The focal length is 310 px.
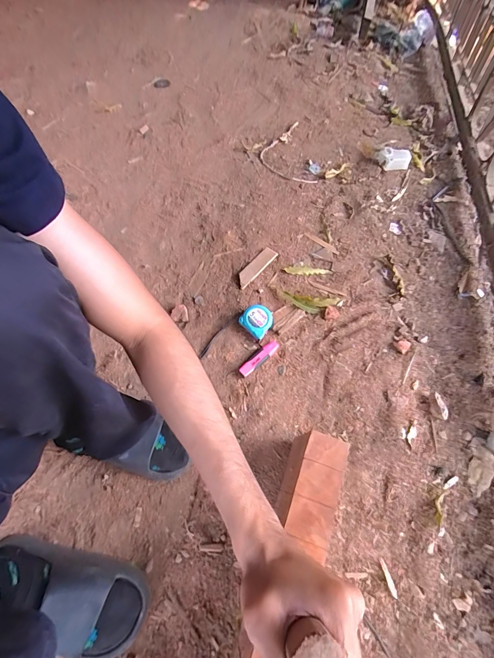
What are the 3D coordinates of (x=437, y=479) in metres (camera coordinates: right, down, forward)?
(0.336, 0.266, 0.551)

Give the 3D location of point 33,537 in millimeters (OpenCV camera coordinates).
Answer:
(-346, 338, 504)

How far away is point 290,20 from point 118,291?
1.95 m

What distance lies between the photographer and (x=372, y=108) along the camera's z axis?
1.17 m

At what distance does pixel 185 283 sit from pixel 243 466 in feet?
1.79

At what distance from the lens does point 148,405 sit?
41.6 cm

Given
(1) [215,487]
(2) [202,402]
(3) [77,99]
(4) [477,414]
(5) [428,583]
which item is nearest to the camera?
(1) [215,487]

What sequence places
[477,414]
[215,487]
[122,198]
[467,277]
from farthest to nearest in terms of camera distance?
1. [122,198]
2. [467,277]
3. [477,414]
4. [215,487]

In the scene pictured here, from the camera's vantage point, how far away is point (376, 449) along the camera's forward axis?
1.879 feet

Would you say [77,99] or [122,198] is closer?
[122,198]

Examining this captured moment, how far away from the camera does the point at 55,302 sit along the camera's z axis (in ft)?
0.73

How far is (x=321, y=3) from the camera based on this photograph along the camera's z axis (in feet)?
6.12

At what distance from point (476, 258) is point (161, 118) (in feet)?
3.70

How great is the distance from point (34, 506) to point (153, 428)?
0.24m

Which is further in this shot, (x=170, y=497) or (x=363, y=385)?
(x=363, y=385)

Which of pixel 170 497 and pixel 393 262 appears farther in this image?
pixel 393 262

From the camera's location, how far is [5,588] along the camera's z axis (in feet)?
1.25

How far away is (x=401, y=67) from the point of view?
136.7cm

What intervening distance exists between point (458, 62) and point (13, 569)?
6.419 feet

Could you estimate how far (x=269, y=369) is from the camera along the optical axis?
0.65 m

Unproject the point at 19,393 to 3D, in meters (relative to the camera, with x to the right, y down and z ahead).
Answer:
(-0.170, 0.048, 0.233)

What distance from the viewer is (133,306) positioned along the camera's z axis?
0.33 meters

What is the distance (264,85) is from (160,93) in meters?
0.43
